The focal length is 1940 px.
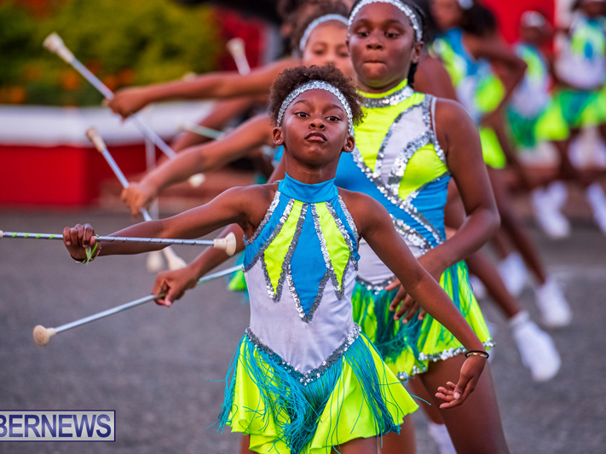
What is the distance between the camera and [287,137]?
4.97 metres

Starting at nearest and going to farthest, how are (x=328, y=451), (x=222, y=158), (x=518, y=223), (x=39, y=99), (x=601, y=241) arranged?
1. (x=328, y=451)
2. (x=222, y=158)
3. (x=518, y=223)
4. (x=601, y=241)
5. (x=39, y=99)

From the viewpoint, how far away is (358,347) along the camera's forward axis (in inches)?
207

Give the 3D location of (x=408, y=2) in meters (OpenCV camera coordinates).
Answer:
(0.33, -0.70, 6.03)

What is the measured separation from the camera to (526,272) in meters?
14.8

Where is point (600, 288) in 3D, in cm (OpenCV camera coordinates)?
(226, 47, 1474)

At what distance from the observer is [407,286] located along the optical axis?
5183 mm

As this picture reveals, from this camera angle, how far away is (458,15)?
13762 millimetres

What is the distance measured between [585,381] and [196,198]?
1212 cm

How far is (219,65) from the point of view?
2840 cm

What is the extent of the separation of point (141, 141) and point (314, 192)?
745 inches

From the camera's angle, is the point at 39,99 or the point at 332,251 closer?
the point at 332,251

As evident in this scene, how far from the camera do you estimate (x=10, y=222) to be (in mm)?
19683

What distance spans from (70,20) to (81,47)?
0.41 meters

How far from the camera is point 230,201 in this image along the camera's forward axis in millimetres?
4966

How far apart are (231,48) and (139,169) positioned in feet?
46.6

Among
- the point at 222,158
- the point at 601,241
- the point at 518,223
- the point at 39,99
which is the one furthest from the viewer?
the point at 39,99

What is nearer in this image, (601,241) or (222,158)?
(222,158)

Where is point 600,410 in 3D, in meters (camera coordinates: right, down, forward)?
(1.45, 0.90, 9.43)

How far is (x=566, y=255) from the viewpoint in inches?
685

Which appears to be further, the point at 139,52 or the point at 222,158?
the point at 139,52

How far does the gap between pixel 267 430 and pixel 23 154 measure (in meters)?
17.0

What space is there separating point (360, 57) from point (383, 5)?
0.60ft
